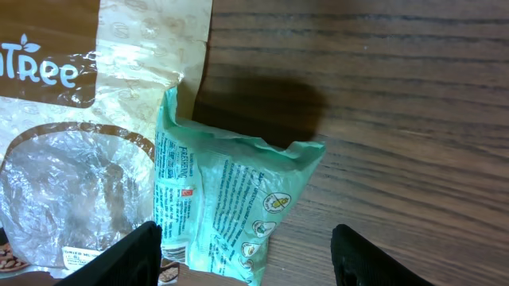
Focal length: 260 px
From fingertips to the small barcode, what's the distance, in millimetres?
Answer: 62 mm
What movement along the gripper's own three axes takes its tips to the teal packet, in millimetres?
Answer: left 8 mm, up 14 mm and forward 16 mm
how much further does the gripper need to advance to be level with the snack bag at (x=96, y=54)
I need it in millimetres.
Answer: 43 mm
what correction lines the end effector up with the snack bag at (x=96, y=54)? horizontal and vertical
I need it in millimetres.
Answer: left 67 mm and up 60 mm
